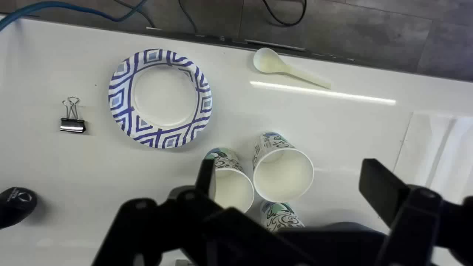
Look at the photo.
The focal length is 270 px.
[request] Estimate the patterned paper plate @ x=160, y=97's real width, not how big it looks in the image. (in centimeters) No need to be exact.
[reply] 15
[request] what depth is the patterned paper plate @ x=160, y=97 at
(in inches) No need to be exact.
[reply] 17
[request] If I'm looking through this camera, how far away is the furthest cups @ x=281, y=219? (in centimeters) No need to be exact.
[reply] 45
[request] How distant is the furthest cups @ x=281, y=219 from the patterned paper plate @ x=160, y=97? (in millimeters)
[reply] 280
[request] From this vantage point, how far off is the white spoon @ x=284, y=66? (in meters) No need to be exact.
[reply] 0.44
